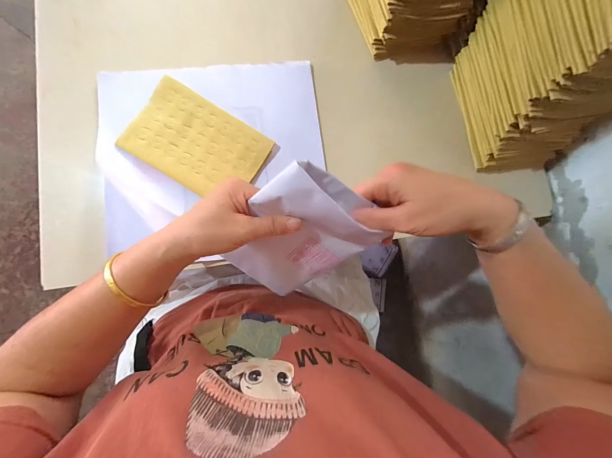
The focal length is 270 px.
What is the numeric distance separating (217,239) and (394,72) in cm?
45.1

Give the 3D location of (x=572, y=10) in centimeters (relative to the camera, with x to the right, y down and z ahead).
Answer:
(29.3, -24.0, 29.3)

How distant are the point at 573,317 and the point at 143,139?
0.550 meters

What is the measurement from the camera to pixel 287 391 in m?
0.232

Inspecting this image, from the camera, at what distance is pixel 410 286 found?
103.3 cm

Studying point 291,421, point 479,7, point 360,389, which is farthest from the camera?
point 479,7

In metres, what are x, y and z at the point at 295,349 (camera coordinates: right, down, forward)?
(-0.012, 0.132, 0.291)

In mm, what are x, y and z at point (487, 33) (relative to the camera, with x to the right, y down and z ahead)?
(270, -290, 396)

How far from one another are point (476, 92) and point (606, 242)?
308 mm

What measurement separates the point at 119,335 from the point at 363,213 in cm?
29.4

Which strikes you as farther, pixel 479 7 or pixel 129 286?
pixel 479 7

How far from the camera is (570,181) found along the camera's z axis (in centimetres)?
44.6

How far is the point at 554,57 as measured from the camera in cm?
31.3

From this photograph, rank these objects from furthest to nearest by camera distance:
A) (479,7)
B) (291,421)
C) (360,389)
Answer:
(479,7) → (360,389) → (291,421)

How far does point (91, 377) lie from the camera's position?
0.284 meters

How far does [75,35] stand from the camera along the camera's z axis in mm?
420

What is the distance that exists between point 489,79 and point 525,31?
6.6 centimetres

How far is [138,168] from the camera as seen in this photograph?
0.381 meters

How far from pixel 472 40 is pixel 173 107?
0.479m

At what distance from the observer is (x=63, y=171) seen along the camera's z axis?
0.395 m

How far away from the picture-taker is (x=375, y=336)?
1.784ft

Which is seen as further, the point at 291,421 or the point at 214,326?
the point at 214,326
